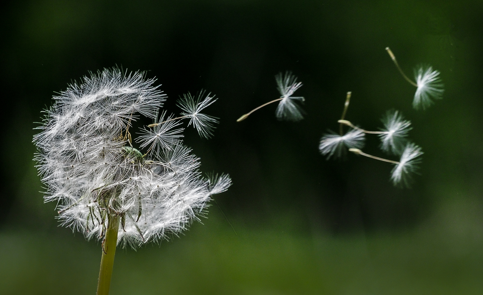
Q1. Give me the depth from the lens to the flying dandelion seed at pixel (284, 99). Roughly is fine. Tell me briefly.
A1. It's roughly 88 mm from the lens.

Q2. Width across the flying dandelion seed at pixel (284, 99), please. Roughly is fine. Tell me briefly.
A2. That'd be about 10 mm.

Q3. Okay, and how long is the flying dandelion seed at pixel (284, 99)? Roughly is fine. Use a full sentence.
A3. I'd put the flying dandelion seed at pixel (284, 99) at 16 mm.

